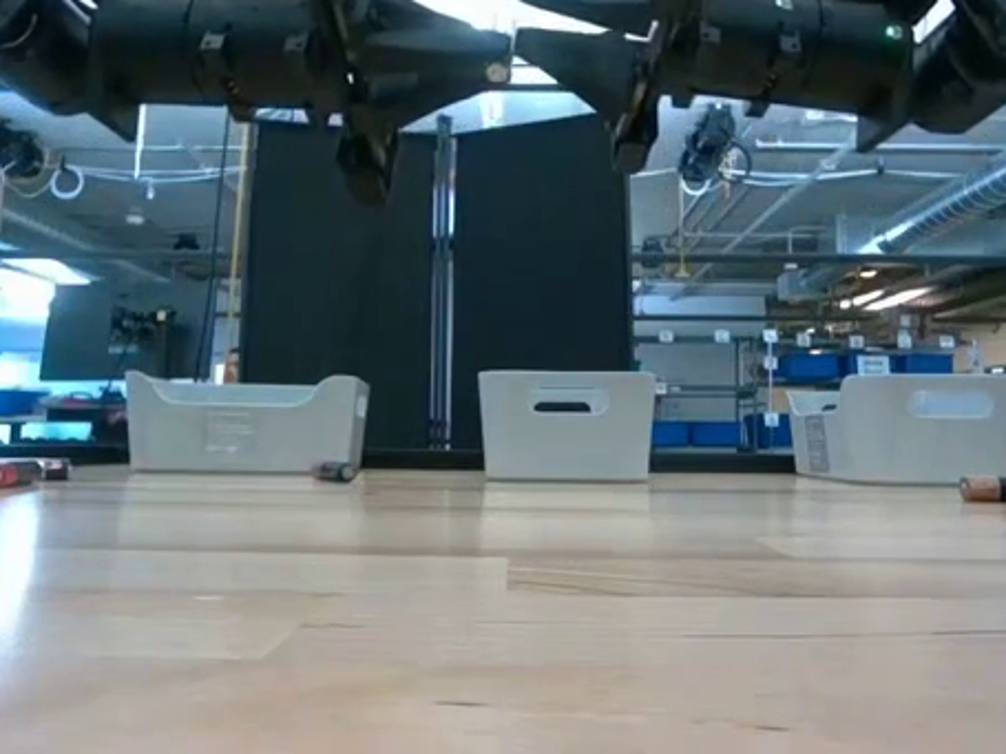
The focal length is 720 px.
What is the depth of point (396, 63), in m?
0.353
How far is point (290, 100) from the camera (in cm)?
37.4
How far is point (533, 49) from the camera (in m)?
0.395
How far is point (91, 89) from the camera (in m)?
0.363
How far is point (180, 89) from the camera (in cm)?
37.1
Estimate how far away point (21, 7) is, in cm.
34.7
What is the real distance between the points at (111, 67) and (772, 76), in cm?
33.6
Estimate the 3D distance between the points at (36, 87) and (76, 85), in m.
0.027
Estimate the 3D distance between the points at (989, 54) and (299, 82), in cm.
34.2
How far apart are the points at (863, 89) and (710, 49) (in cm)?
8.8
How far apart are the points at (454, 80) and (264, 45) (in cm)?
9.5
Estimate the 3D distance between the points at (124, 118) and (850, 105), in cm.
38.8
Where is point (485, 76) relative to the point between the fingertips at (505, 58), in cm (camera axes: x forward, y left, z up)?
0.1, 1.0, -0.9
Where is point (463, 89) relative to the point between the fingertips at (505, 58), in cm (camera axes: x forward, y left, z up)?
0.2, 2.2, -1.5
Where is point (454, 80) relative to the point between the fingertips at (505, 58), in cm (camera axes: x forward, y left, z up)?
0.2, 2.7, -1.1
